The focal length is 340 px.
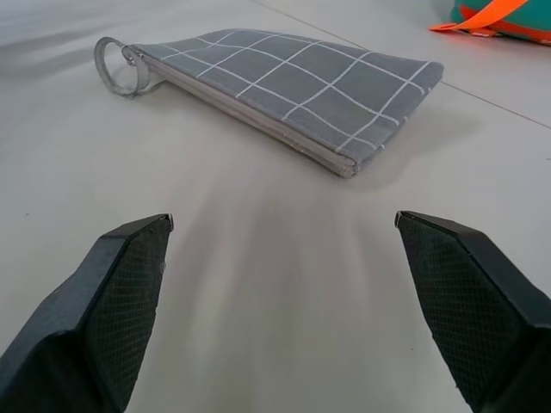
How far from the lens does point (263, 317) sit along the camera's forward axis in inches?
5.21

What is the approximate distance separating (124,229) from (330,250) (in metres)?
0.096

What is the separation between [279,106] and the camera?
195 mm

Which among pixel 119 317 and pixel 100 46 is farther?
pixel 100 46

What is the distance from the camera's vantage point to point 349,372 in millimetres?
118

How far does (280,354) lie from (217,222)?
69mm

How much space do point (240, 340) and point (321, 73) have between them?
0.554 ft

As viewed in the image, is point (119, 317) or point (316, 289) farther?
point (316, 289)

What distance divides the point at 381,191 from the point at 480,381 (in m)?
0.131

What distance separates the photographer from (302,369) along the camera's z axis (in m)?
0.120

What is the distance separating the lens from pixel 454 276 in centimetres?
7.3

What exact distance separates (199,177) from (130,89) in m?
0.106

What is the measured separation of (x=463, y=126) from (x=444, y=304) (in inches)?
7.84

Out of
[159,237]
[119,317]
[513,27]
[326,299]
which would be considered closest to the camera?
[119,317]

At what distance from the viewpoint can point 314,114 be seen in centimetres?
19.3

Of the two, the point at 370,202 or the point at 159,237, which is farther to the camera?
the point at 370,202

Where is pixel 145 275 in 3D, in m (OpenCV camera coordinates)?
(-0.030, 0.017, 0.081)

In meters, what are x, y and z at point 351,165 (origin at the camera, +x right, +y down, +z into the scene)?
(0.041, -0.021, 0.173)

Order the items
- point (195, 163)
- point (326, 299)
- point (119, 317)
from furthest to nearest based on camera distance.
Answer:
1. point (195, 163)
2. point (326, 299)
3. point (119, 317)

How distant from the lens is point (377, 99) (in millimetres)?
204

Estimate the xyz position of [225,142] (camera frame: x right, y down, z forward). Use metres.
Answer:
(-0.029, -0.040, 0.212)

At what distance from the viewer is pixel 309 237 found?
0.160 m

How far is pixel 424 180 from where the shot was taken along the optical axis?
0.639 feet
